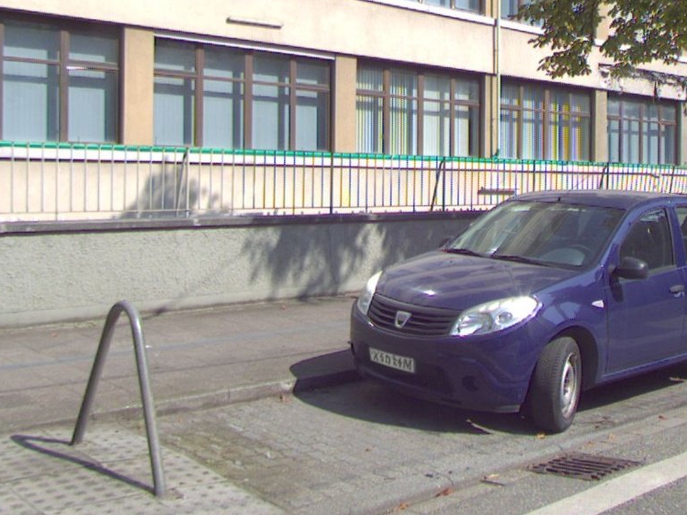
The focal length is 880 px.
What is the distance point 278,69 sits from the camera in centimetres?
2151

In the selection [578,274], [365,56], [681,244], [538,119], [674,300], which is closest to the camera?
[578,274]

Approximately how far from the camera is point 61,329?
812cm

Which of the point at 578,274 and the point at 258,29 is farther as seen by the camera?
the point at 258,29

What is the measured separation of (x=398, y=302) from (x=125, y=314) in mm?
3851

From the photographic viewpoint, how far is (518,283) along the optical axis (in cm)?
580

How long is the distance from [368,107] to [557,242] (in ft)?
53.9

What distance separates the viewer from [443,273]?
616cm

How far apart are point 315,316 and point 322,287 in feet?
4.84

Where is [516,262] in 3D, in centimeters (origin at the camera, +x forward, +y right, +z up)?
(616, 121, -3)

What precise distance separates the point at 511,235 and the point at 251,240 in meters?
3.88

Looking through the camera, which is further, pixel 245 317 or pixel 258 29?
pixel 258 29

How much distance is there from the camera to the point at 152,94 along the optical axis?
61.8ft

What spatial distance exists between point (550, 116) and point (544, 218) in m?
22.5

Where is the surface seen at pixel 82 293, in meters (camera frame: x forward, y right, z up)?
(8.60, -2.51, -0.32)

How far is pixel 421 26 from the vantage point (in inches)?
939

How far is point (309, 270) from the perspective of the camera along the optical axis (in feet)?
34.1

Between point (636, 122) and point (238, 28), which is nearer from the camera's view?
point (238, 28)

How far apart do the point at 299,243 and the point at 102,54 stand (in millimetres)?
10281

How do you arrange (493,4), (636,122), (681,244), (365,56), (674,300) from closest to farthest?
1. (674,300)
2. (681,244)
3. (365,56)
4. (493,4)
5. (636,122)

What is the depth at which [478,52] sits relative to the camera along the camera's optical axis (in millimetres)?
25395

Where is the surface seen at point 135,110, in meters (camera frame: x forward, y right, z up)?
(18.65, -4.43, 3.03)

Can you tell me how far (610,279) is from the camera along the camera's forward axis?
607cm
